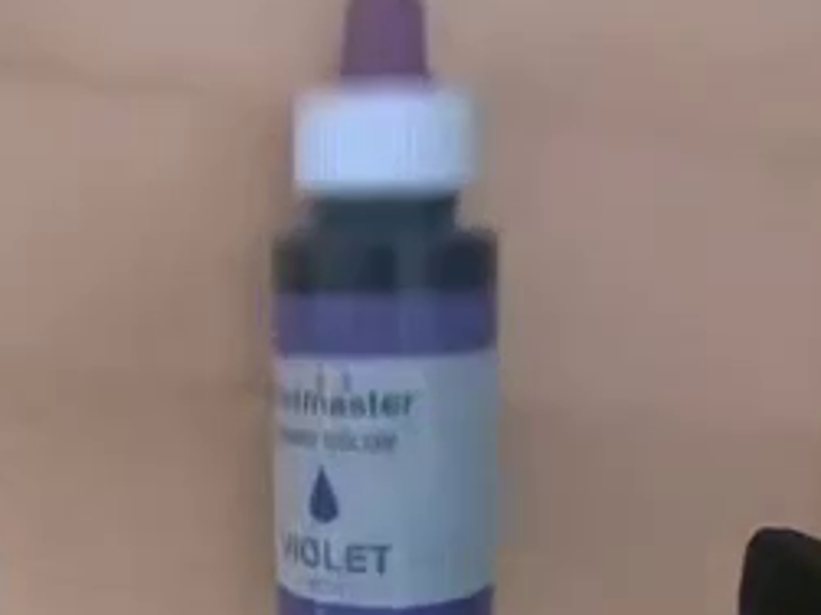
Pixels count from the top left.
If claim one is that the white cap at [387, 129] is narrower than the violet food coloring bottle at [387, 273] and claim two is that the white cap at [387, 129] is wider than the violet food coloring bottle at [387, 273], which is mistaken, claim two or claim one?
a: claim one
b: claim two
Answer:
b
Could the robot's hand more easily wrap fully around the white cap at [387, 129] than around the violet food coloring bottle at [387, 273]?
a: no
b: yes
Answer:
b
